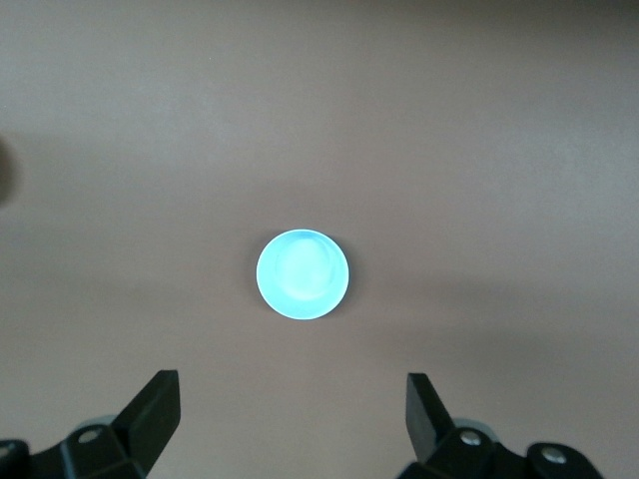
Prompt: How far off is the spot at pixel [274, 146] from whoever took this picture? A rough figure will do.
Response: about 0.53 m

Prompt: What is the distance between the camera and the spot at pixel [304, 370]? A rough figure will do.
Response: about 0.56 m

Prompt: What's the range from the camera to the blue bowl at [303, 273]? A rough figure will do.
Response: about 0.54 m

